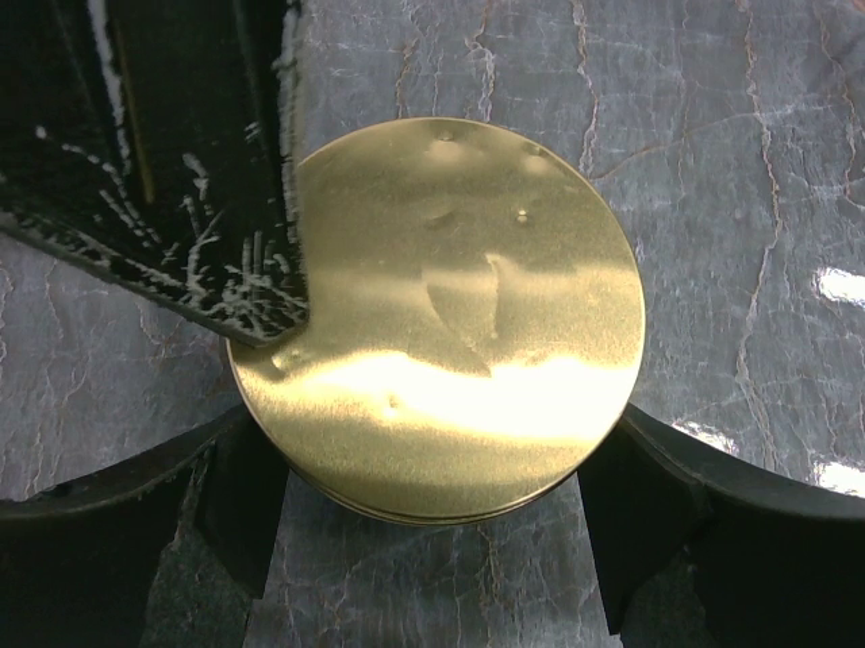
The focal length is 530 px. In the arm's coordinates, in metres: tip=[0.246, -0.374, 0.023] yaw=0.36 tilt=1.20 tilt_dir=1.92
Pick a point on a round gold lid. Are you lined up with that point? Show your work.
Round gold lid: pixel (464, 361)
Going straight down, the gripper lands at: (434, 391)
Gap right in the image ≈ 0.004 m
Gap up in the image ≈ -0.005 m (measured parallel to the ground, though from here the point appears above the landing spot)
Image right, in the arm's axes = (cos(yaw), sin(yaw)) = (cos(0.36), sin(0.36)) = (0.936, 0.352)
Image up, in the arm's axes = (-sin(yaw), cos(yaw)) = (-0.352, 0.936)
Move = gap right × image right + gap up × image up = 0.004 × (0.936, 0.352) + (-0.005) × (-0.352, 0.936) = (0.006, -0.003) m
New position = tip + move = (0.246, -0.374) + (0.006, -0.003) = (0.252, -0.377) m
Distance to move = √(0.006² + (-0.003)²) = 0.007 m
Lined up (within 0.02 m)? 0.007 < 0.02, so yes
